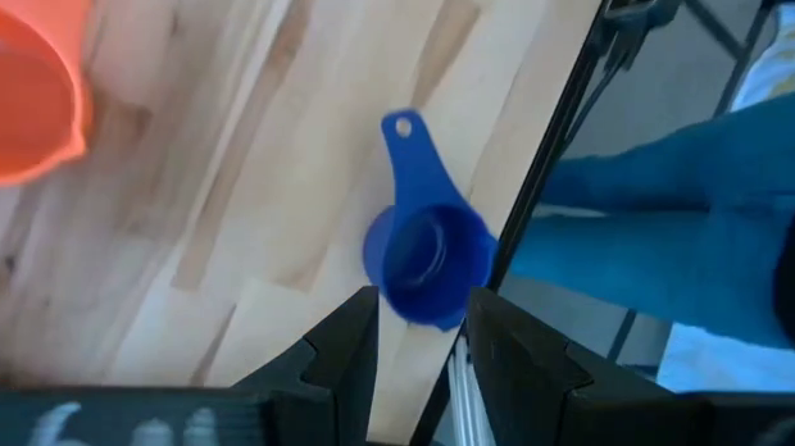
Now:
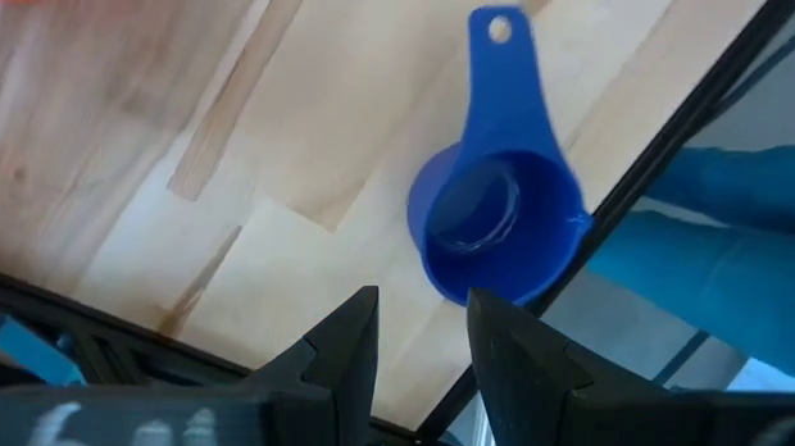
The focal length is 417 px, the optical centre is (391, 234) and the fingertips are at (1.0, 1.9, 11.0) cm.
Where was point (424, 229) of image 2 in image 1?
[382, 274]
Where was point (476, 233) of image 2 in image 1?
[419, 269]
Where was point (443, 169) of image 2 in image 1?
[386, 226]
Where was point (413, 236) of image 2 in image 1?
[373, 281]
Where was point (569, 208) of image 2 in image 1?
[480, 236]
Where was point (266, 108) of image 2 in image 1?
[241, 210]
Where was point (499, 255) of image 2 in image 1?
[440, 281]
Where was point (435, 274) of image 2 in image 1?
[397, 306]
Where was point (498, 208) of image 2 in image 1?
[431, 246]
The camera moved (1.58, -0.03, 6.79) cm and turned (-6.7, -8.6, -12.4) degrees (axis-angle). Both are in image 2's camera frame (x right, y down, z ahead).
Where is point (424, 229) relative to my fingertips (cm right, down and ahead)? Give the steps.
Same point in image 1: (382, 274)
Lens distortion: small
Without the rotation = (382, 274) rotated by (6.7, 8.6, 12.4) degrees = (441, 229)
Shift in x = 441 - 424 = 17 px
Pixels from centre = 441 - 391 = 50 px
Depth = (focal length * move right - pixels from centre * move ahead) / shift = (417 * 1.58 - 50 * 6.79) / 17 = (658.86 - 339.5) / 17 = 319.36 / 17 = 18.8 cm
Right of the camera = (x - centre x) * depth / focal length = (424 - 391) * 18.8 / 417 = 1.5 cm
Down from the camera = (y - centre y) * depth / focal length = (229 - 234) * 18.8 / 417 = -0.2 cm
Offset = (right, down, depth) - fingertips = (1.5, -0.2, 18.8) - (1.0, 1.9, 11.0) = (0.5, -2.1, 7.8) cm
Between the fingers? no
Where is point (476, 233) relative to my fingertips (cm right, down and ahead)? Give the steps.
Same point in image 1: (419, 269)
Lens distortion: small
Without the rotation = (419, 269) rotated by (6.7, 8.6, 12.4) degrees = (479, 233)
Shift in x = 479 - 476 = 3 px, too small to triangulate
Depth by eye ~ 25.5 cm
Right of the camera = (x - centre x) * depth / focal length = (476 - 391) * 25.5 / 417 = 5.2 cm
Down from the camera = (y - centre y) * depth / focal length = (233 - 234) * 25.5 / 417 = -0.1 cm
Offset = (right, down, depth) - fingertips = (5.2, -0.1, 25.5) - (1.0, 1.9, 11.0) = (4.2, -2.0, 14.5) cm
Between the fingers? no
